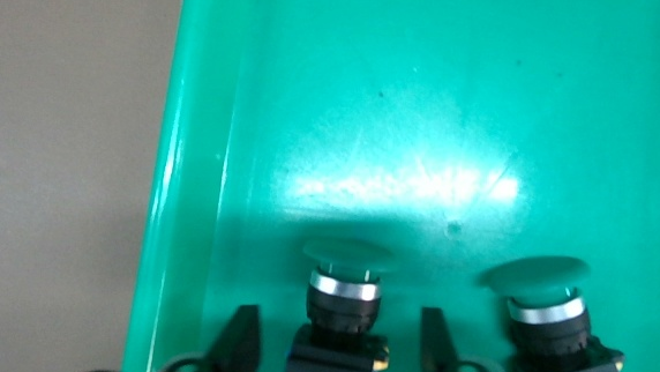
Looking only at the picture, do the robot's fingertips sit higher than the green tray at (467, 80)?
no

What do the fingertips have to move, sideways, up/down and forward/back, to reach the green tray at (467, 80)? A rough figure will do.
right by 6 centimetres, up by 9 centimetres and forward by 5 centimetres

